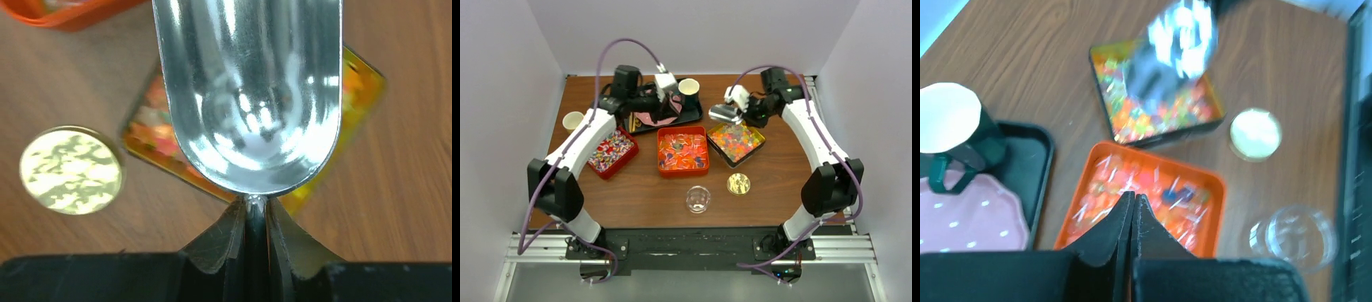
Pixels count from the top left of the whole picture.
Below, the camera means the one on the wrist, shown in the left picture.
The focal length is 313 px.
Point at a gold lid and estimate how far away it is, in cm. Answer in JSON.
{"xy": [71, 169], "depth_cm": 28.1}
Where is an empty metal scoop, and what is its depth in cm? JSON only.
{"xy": [250, 79], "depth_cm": 11.3}
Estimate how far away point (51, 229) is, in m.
0.307
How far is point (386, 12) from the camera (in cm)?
30.5
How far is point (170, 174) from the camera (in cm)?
31.4
